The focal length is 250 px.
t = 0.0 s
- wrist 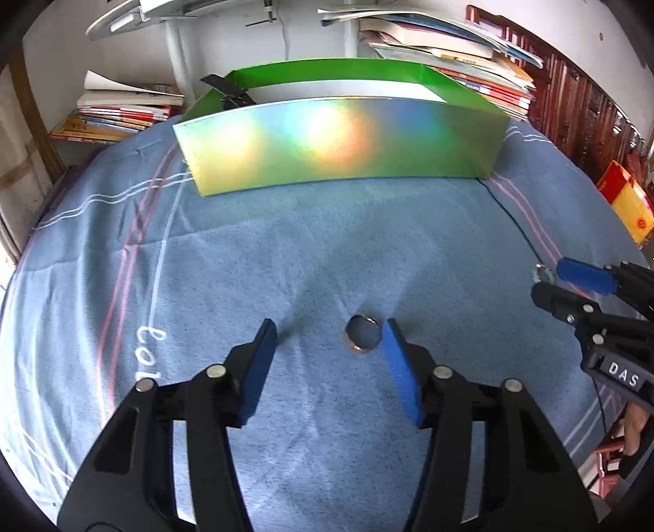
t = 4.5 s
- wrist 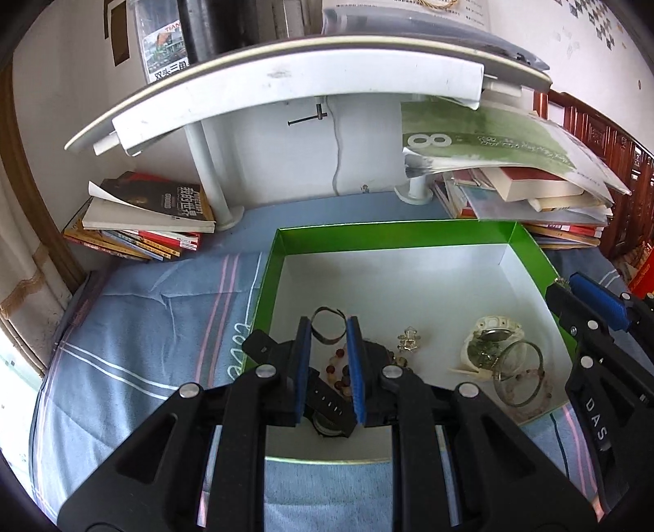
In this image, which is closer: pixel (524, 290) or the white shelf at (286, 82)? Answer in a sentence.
From the camera's viewpoint, the closer of pixel (524, 290) and the white shelf at (286, 82) is the white shelf at (286, 82).
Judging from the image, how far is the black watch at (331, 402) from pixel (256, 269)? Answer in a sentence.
The 3D distance between the black watch at (331, 402) and pixel (256, 269) comes to 21.2cm.
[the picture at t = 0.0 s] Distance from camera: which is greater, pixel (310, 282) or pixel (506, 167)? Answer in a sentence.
Out of pixel (310, 282) and pixel (506, 167), the one further from the camera is pixel (506, 167).
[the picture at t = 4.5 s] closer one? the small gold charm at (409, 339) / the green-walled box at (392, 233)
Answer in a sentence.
Of the small gold charm at (409, 339) and the green-walled box at (392, 233), nearest the camera position is the small gold charm.
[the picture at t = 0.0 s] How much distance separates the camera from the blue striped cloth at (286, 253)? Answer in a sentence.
The distance from the camera to the blue striped cloth at (286, 253) is 15.9cm.
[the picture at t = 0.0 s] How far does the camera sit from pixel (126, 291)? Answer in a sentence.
The camera depth at pixel (126, 291) is 14.3cm.
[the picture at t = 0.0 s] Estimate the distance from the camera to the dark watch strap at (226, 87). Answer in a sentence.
The camera depth at the dark watch strap at (226, 87) is 16.4cm.
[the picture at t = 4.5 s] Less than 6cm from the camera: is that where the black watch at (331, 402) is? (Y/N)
N
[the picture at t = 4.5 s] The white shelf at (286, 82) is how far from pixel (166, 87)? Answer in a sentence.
Measured in 3D, the distance from pixel (166, 87) to the white shelf at (286, 82) is 7.6cm.
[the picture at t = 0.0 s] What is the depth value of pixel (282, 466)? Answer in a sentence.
The photo places pixel (282, 466) at a depth of 8.6cm.
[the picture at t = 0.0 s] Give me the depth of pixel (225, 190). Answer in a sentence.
Looking through the camera, pixel (225, 190) is about 19.4cm away.
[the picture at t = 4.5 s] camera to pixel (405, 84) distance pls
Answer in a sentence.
The camera depth at pixel (405, 84) is 11.2cm.
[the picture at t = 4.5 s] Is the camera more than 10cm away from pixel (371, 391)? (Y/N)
N
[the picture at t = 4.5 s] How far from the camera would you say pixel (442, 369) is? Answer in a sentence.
The distance between the camera and pixel (442, 369) comes out to 19.2cm.
